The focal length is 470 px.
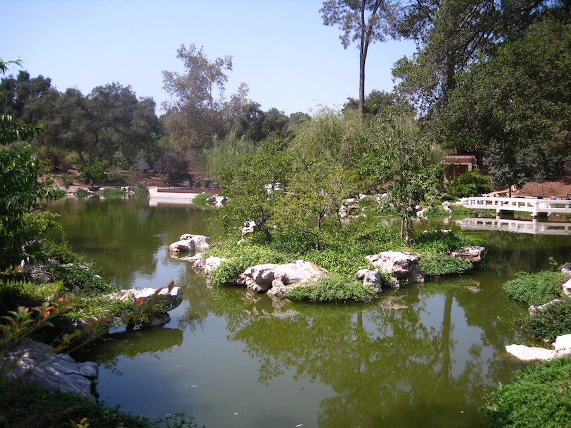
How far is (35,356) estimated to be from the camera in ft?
14.7

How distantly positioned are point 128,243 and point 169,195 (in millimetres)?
20800

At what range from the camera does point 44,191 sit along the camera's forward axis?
5039mm

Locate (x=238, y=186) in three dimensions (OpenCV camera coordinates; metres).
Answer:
(-1.11, -0.66, 11.21)

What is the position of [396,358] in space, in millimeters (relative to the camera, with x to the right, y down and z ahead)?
(1420, 1845, 6004)

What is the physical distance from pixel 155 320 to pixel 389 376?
3.47 metres

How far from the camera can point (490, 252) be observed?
487 inches

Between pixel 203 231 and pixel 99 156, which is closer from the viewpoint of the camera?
pixel 203 231

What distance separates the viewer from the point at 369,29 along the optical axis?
24.9 metres

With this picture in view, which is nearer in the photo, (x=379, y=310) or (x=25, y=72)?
(x=379, y=310)

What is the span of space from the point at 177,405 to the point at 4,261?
2.30 metres

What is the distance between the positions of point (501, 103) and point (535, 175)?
16.5m

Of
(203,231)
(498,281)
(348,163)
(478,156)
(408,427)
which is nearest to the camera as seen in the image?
(408,427)

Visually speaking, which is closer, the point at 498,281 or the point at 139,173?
the point at 498,281

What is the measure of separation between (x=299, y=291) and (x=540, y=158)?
1970cm

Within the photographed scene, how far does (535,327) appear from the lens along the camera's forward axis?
6.40 meters

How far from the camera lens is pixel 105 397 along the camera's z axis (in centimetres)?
488

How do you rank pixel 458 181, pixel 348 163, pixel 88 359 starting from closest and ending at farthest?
pixel 88 359, pixel 348 163, pixel 458 181

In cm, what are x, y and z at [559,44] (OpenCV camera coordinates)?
(522, -323, 895)

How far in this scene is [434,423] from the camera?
14.6 ft

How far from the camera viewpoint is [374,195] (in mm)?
13492

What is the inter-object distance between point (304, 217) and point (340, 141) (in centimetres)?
880

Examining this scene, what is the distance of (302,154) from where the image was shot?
12.9 meters
